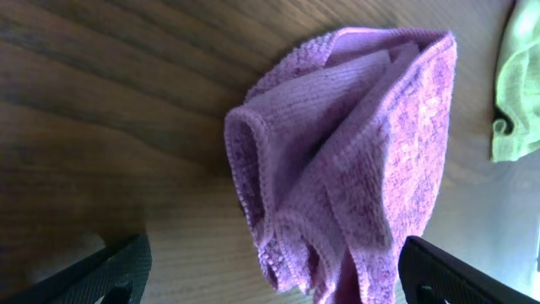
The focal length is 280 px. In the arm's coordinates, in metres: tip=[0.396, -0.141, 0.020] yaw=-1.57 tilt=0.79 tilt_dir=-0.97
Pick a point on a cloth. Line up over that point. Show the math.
Cloth: pixel (336, 130)
Going straight down, the gripper lands at: (224, 228)
Gap right in the picture ~ 0.032 m
Gap up in the picture ~ 0.042 m
Picture right, in the arm's axes = (cos(yaw), sin(yaw)) = (cos(-1.57), sin(-1.57)) = (0.001, -1.000)
Picture up, in the arm's axes = (-sin(yaw), cos(yaw)) = (1.000, 0.001)
Move = gap right * picture right + gap up * picture up = 0.032 * (0.001, -1.000) + 0.042 * (1.000, 0.001) = (0.042, -0.032) m
New position = tip + move = (0.396, -0.141) + (0.042, -0.032) = (0.438, -0.173) m
Length of the move = sqrt(0.042**2 + (-0.032)**2) = 0.053 m
Lined up before moving (within 0.02 m)? 0.053 >= 0.02, so no
